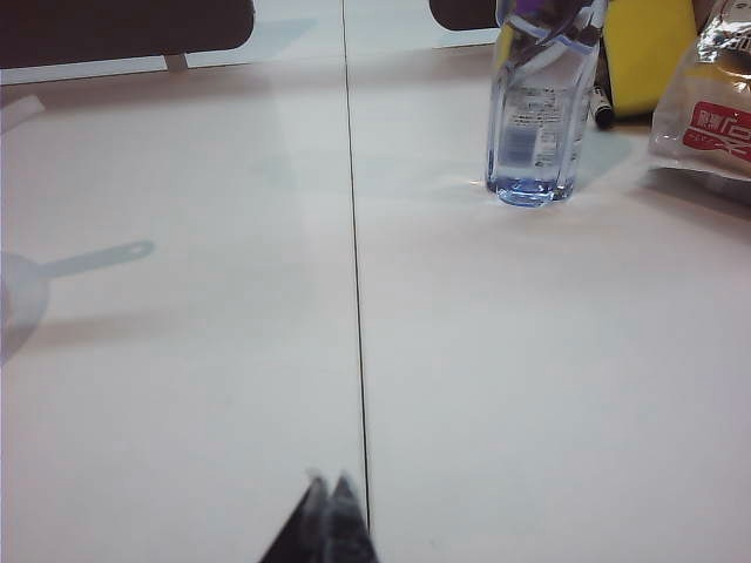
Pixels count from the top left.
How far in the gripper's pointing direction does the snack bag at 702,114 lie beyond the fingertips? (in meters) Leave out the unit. 0.275
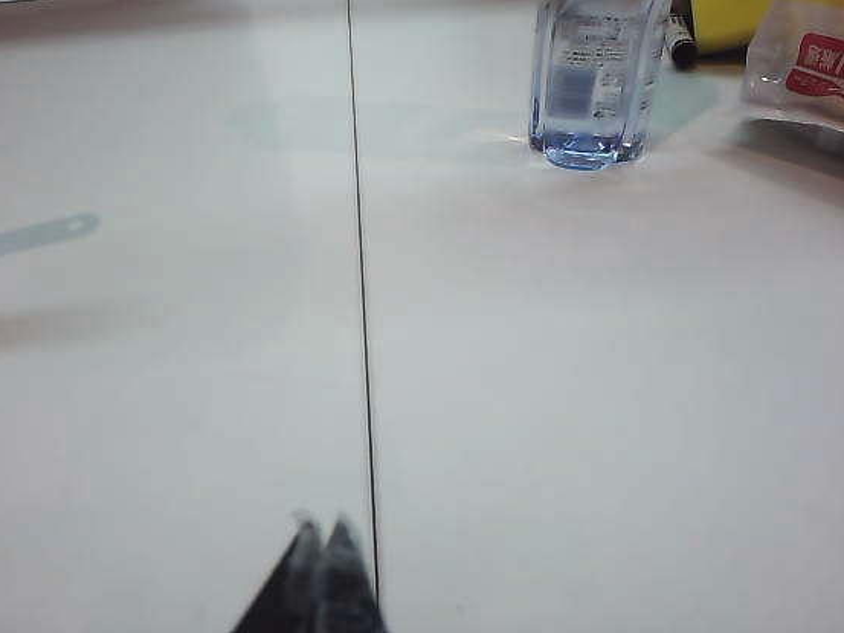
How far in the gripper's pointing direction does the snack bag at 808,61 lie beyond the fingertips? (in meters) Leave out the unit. 0.273
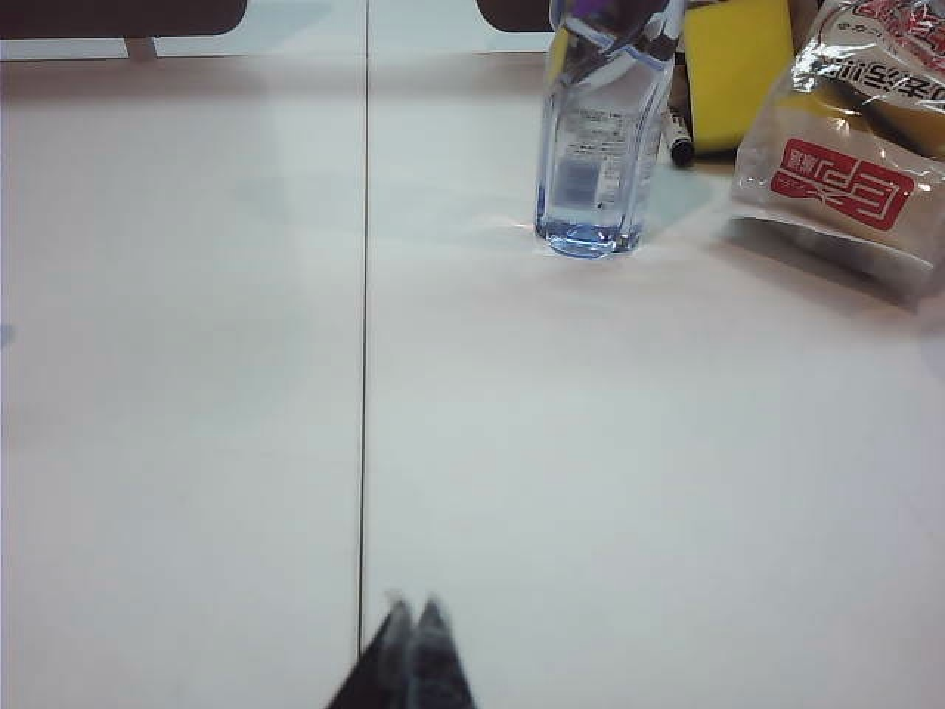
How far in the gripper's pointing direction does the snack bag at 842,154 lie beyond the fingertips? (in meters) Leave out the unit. 0.264
